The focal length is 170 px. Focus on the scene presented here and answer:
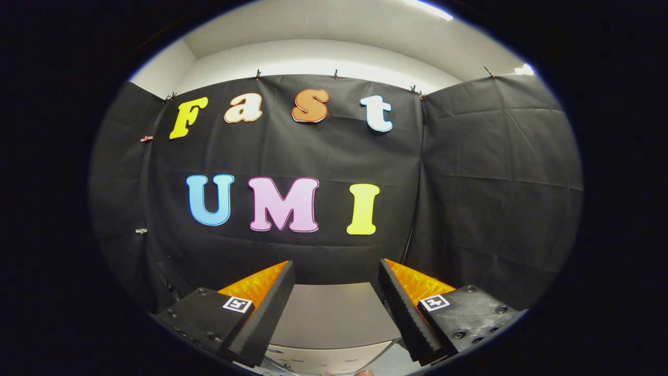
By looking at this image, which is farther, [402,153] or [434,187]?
[402,153]

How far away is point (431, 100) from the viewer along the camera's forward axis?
2.631ft

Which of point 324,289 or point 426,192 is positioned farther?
point 426,192

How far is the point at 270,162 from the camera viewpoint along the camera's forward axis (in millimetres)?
788

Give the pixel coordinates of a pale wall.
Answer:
(313, 57)

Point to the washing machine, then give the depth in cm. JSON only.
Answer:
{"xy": [329, 313], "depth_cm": 35.1}

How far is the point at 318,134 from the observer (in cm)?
82.4

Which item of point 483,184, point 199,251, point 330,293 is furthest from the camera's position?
point 199,251

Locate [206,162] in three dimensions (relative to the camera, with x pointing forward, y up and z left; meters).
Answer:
(0.720, 0.204, 0.726)

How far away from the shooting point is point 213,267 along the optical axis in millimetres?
718

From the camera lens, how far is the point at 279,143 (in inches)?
31.18

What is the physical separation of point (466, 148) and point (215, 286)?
1.677 m

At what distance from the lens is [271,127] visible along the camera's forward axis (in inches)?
30.67

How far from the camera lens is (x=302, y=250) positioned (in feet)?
2.688

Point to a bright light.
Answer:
(433,9)

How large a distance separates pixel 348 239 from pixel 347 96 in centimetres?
90.7

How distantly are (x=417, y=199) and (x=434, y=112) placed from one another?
2.032 feet

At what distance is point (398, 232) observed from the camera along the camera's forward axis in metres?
0.896

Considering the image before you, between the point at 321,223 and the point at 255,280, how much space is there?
0.736 meters

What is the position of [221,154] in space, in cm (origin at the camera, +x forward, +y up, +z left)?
(73.6, 25.0, 62.8)
